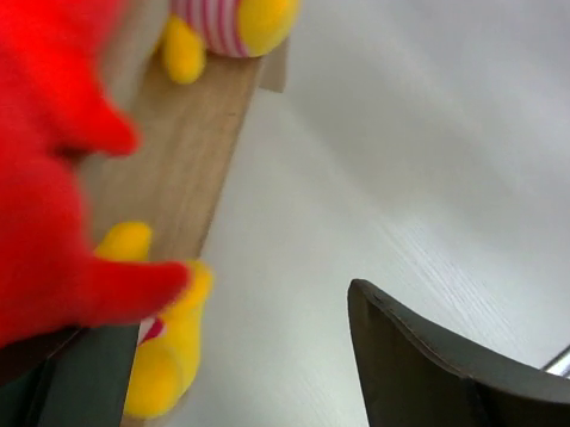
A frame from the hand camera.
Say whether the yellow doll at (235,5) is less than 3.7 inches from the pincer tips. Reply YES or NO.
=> NO
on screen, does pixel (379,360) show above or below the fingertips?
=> below
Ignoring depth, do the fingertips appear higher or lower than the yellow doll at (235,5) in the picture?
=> lower
